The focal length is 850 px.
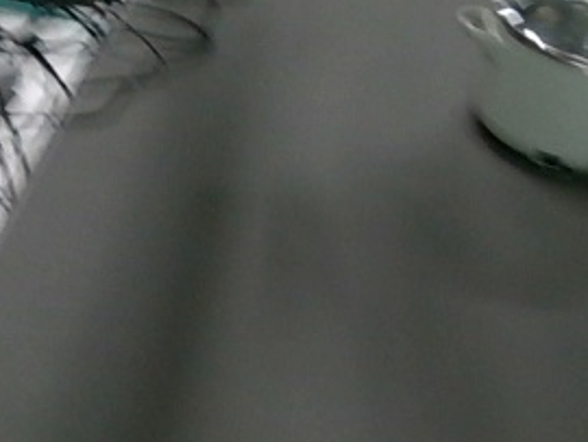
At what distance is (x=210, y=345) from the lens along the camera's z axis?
2.315 feet

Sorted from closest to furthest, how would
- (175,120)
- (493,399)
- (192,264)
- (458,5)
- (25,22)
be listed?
(493,399), (192,264), (175,120), (25,22), (458,5)

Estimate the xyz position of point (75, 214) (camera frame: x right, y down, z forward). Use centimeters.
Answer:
(-21.2, -0.5, 82.8)

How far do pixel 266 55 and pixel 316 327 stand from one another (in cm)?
49.7

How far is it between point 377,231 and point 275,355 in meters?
0.202

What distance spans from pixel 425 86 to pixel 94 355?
1.953 feet

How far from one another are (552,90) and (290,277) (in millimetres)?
357

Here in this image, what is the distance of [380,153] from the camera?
0.958m

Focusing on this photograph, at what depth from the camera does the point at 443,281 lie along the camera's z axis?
79.3cm

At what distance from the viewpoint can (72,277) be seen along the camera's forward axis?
756 mm

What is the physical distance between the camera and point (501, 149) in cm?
98.7

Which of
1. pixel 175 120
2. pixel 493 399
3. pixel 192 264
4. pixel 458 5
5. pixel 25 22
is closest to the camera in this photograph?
pixel 493 399

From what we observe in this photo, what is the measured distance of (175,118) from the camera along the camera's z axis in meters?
0.980

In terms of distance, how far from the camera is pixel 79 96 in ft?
3.279

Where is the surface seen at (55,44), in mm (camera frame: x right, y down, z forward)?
(-298, -219, 1090)

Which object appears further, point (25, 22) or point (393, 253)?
point (25, 22)

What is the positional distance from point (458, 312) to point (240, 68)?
0.477 meters

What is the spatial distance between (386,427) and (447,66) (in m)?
0.628

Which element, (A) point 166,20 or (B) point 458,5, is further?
(B) point 458,5

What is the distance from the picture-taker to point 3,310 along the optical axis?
71.8 centimetres

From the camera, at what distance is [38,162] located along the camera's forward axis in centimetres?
89.2

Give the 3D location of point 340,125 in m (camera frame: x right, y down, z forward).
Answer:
(0.055, -0.110, 1.001)

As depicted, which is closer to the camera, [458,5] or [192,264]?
[192,264]
